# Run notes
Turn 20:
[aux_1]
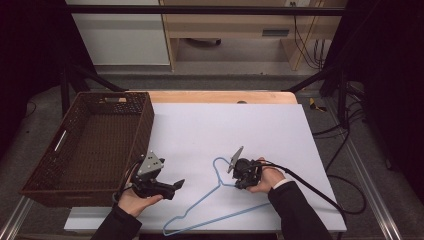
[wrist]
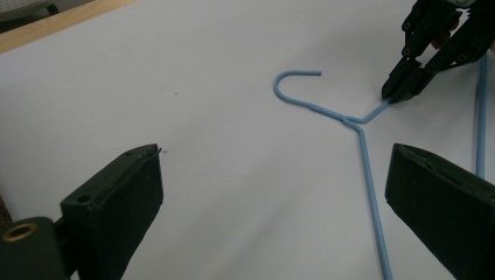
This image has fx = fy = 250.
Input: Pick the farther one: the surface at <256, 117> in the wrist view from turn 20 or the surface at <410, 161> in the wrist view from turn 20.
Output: the surface at <256, 117> in the wrist view from turn 20
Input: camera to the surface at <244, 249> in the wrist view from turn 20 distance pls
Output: 17.7 centimetres
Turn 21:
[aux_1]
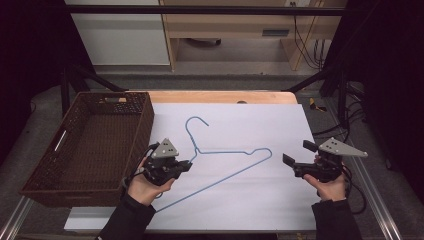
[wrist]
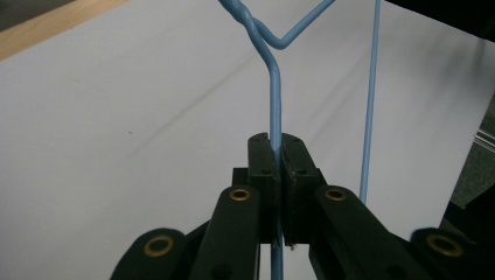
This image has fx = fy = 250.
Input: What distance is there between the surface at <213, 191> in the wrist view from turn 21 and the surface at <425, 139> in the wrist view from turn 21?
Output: 24.4 centimetres
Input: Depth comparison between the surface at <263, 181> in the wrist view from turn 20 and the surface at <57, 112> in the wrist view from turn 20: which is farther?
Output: the surface at <57, 112> in the wrist view from turn 20
